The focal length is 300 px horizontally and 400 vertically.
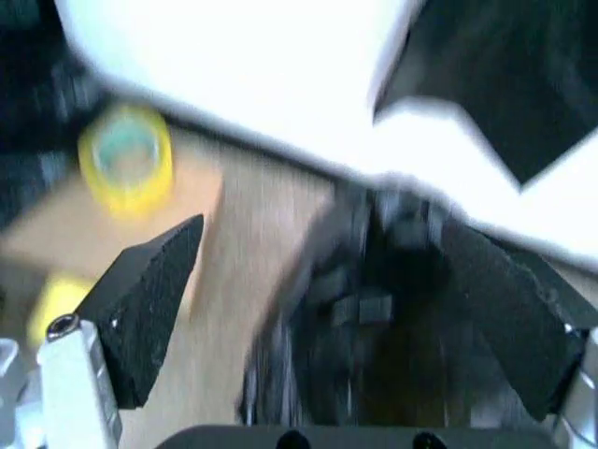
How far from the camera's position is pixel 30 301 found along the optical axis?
15.22 inches

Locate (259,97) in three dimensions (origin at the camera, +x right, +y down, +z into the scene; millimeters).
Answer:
(-64, -162, 507)

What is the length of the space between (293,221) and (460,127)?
1.046ft

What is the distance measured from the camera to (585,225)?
1.909 feet

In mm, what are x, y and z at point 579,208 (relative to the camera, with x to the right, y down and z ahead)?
(522, -26, 552)

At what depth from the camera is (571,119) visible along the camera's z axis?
1.200 feet

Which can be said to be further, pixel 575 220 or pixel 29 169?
pixel 575 220

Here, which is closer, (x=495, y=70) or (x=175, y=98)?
(x=495, y=70)

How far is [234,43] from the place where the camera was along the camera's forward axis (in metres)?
0.44

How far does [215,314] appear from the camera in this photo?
1.573 ft

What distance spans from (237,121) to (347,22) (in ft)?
0.76

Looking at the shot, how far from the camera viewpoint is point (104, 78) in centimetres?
50.3

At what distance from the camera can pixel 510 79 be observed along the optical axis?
0.36m

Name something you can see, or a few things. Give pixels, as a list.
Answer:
- garbage bag [374,366]

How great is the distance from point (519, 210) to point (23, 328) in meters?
0.81

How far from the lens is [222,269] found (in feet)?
1.71

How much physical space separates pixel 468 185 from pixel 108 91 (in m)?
0.66

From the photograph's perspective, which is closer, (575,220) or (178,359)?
(178,359)
